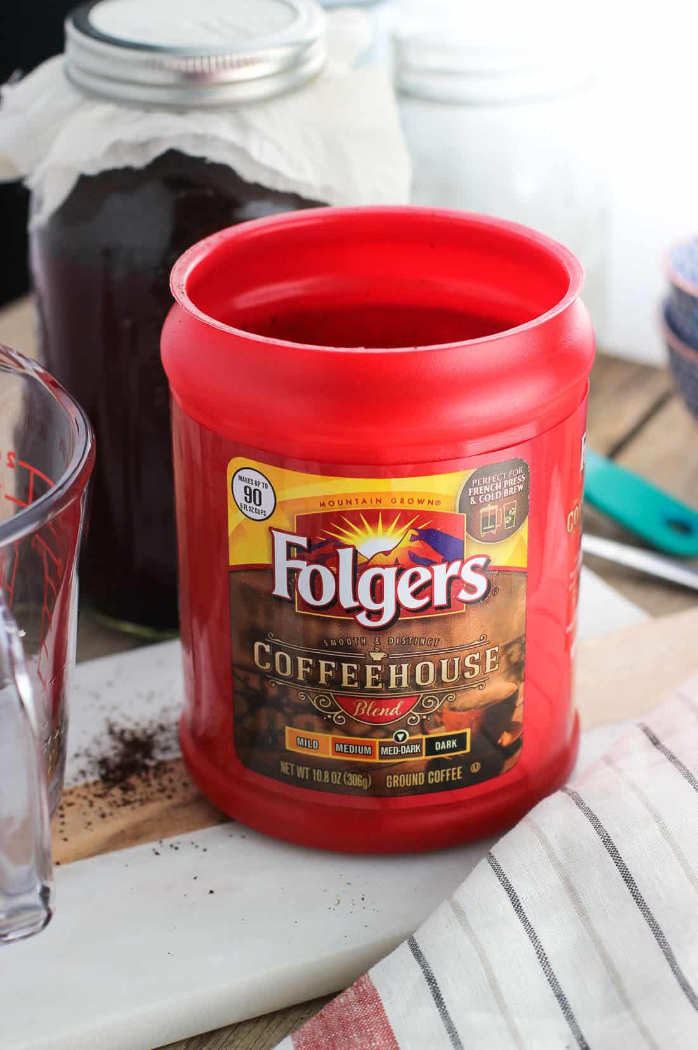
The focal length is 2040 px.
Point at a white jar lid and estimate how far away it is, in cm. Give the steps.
Location: (487, 57)
Opposite edges: (395, 54), (588, 63)
Size in pixels = sqrt((588 - 395)^2 + (63 - 54)^2) = 193 px
Physical size: about 7.4 cm
Distance from the camera = focal length * physical size / size in pixels = 2040 * 7.4 / 193 = 78.2 cm
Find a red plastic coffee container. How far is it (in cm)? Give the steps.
Location: (378, 523)
Opposite edges: (378, 213), (378, 849)
Size in pixels = 849 - 213 = 636 px
Physical size: about 16.2 cm
Distance from the camera = focal length * physical size / size in pixels = 2040 * 16.2 / 636 = 52.0 cm
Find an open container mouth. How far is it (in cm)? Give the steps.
Location: (376, 280)
Opposite edges: (171, 283), (580, 280)
Size in pixels = sqrt((580 - 171)^2 + (283 - 280)^2) = 409 px
Physical size: about 11.3 cm
Distance from the camera = focal length * physical size / size in pixels = 2040 * 11.3 / 409 = 56.4 cm
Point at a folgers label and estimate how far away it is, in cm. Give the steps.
Location: (377, 627)
Opposite edges: (370, 479), (386, 794)
Size in pixels = sqrt((386 - 370)^2 + (794 - 479)^2) = 315 px
Physical size: about 7.9 cm
Distance from the camera = focal length * physical size / size in pixels = 2040 * 7.9 / 315 = 51.2 cm
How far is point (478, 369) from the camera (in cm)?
48.9
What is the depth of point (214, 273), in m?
0.547
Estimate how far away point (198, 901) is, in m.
0.538
